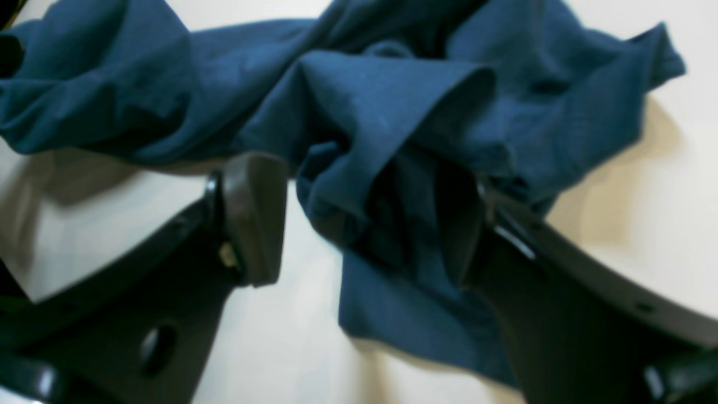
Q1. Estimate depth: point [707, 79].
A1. Approximately 0.167 m.

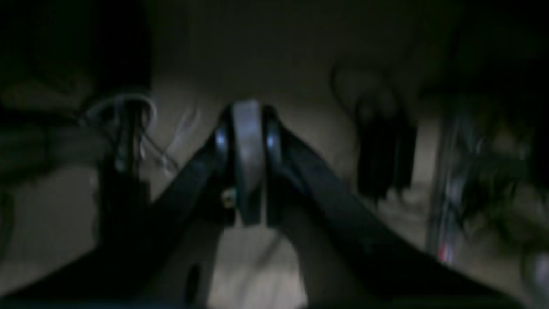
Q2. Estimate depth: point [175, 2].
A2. Approximately 0.408 m.

